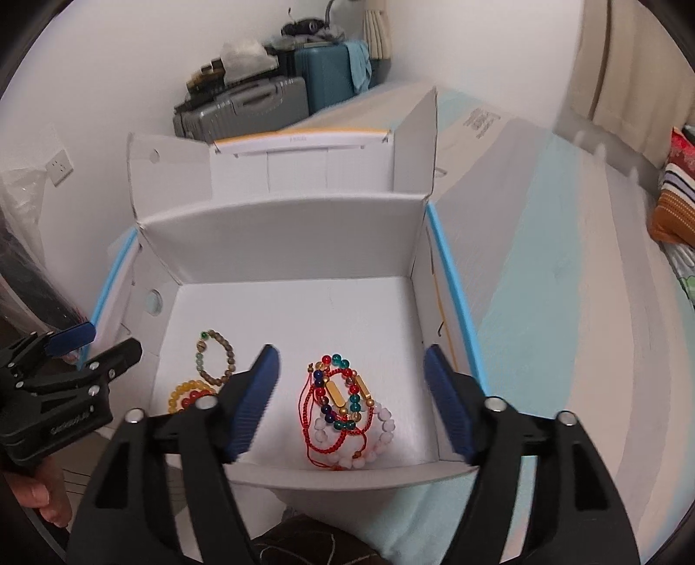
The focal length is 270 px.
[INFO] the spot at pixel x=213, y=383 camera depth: 24.9 centimetres
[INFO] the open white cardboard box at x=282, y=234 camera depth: 27.5 centimetres
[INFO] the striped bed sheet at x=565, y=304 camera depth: 31.0 centimetres
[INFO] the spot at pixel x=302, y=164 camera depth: 43.6 centimetres
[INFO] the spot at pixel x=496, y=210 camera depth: 44.6 centimetres
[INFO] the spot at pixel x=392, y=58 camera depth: 94.5 centimetres
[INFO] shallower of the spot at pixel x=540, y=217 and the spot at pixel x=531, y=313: the spot at pixel x=531, y=313
